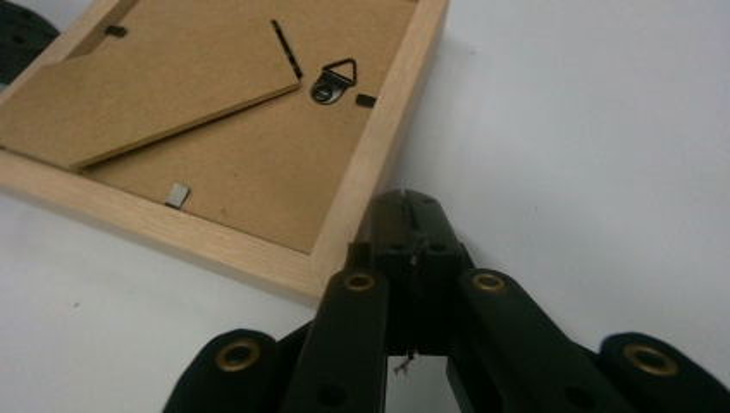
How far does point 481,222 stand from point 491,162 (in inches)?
0.97

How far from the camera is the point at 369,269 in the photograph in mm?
73

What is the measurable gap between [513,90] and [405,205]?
9.0 centimetres

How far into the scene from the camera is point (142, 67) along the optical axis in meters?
0.12

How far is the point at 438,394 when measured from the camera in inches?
4.01

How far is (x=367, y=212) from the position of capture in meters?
0.09

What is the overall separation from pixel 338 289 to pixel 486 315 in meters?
0.03

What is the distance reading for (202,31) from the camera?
12.5 centimetres

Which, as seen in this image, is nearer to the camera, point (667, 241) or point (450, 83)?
point (667, 241)

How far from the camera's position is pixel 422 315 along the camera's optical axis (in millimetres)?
76

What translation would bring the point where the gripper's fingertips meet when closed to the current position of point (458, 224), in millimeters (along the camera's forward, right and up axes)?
(13, 23, 3)

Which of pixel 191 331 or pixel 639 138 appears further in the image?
pixel 639 138

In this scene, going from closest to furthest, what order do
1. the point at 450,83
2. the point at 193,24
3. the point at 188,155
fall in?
the point at 188,155, the point at 193,24, the point at 450,83

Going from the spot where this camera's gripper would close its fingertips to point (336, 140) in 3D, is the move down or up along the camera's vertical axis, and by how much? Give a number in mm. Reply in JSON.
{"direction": "up", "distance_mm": 26}

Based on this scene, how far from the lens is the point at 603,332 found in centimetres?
10.9

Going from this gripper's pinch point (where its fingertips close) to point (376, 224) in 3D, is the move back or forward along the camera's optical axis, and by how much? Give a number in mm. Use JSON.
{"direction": "back", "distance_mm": 29}

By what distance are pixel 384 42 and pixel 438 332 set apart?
0.304ft

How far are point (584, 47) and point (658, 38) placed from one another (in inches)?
1.28

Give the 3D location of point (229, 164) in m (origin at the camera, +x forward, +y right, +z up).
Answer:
(0.109, -0.039, 0.013)

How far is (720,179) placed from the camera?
0.13 metres

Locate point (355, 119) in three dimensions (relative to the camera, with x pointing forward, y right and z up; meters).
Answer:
(0.102, -0.002, 0.024)

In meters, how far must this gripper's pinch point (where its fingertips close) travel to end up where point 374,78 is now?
0.05

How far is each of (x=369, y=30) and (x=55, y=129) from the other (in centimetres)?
9.8

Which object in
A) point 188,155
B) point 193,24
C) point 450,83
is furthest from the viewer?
point 450,83

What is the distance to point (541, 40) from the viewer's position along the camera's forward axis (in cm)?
16.1

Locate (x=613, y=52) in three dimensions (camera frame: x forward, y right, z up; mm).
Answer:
(157, 106, 66)

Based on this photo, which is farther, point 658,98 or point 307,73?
point 658,98
